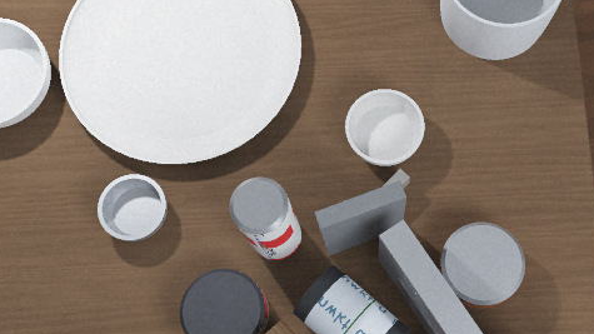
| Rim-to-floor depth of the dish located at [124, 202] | 1.9 cm |
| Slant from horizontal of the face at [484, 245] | 0 degrees |
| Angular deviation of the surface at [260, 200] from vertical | 90 degrees |
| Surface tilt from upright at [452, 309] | 90 degrees |
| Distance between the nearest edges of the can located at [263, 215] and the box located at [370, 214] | 2.3 cm |
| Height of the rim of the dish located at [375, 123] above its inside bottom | 2.3 cm |
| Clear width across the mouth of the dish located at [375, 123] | 7.6 cm |
